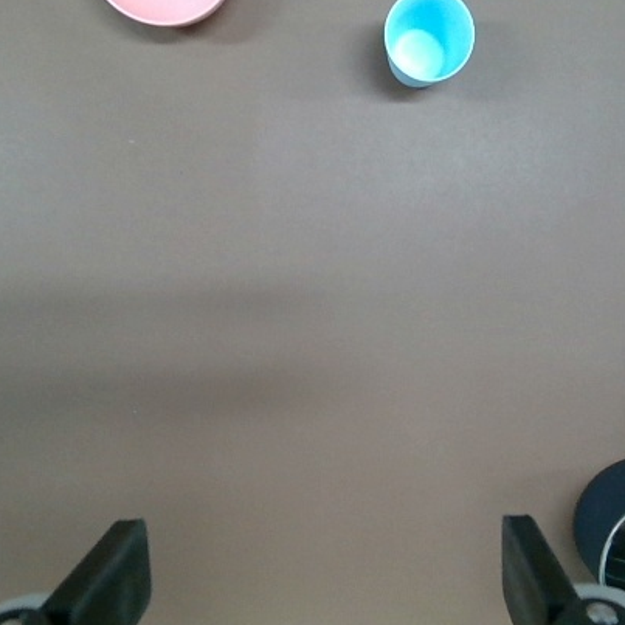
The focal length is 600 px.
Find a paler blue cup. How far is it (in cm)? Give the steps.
Location: (428, 24)
Endpoints: (387, 48), (472, 20)
Size in pixels = sqrt((472 - 387)^2 + (48 - 20)^2) = 89 px
True size ≈ 8.5 cm
Distance from the camera = focal length * true size / size in pixels = 600 * 8.5 / 89 = 57.3 cm
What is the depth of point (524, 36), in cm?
58.6
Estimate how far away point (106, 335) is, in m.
0.617
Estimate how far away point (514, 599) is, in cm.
13.7
